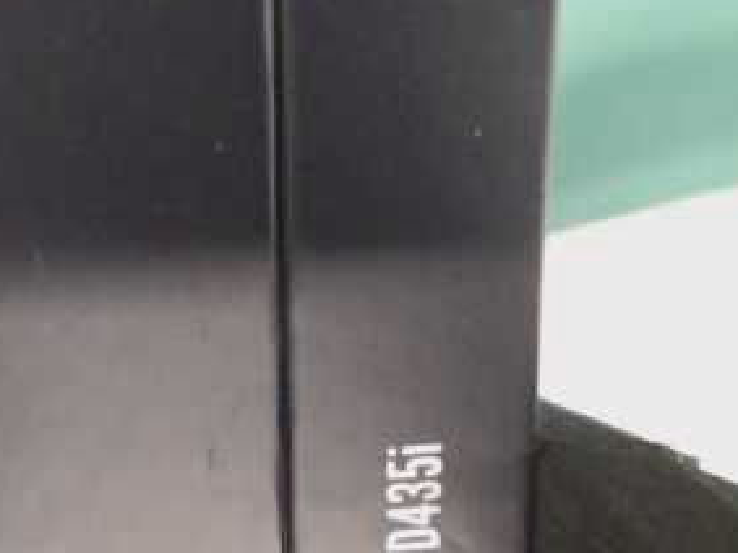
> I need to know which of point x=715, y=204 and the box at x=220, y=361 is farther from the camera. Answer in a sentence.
Point x=715, y=204 is farther.
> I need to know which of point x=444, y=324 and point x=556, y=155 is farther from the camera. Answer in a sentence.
Point x=556, y=155 is farther.
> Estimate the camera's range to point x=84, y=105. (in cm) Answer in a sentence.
I'd say 12.8cm.
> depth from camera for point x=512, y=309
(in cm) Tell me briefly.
Depth: 13.9cm.
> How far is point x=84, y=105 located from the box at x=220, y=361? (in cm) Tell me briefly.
Best guess: 2.4cm.
